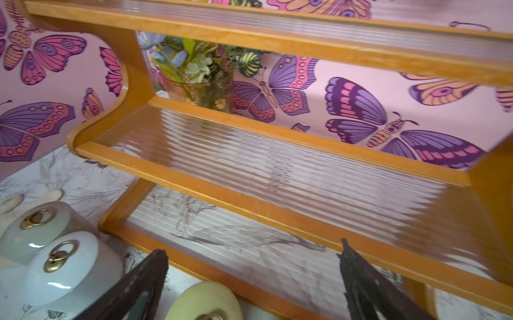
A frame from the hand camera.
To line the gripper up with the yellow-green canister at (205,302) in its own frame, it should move 49 millimeters to the left and 119 millimeters down.
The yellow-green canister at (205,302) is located 135 millimeters from the end effector's fingertips.
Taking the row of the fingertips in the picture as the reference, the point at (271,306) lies below it.
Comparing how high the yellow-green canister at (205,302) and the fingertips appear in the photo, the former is lower.
